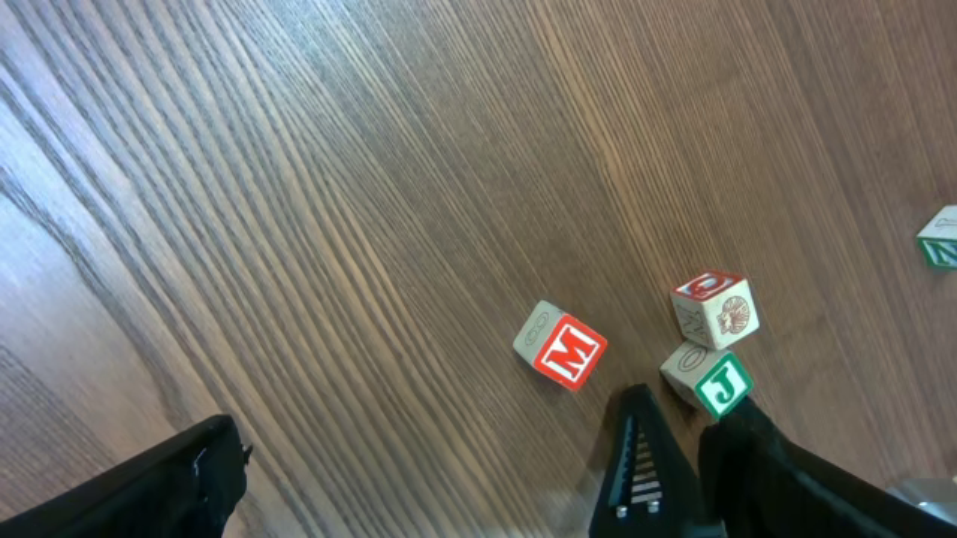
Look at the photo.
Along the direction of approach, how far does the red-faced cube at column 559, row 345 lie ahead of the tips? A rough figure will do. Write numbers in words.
twelve centimetres

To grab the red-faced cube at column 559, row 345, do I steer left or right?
right

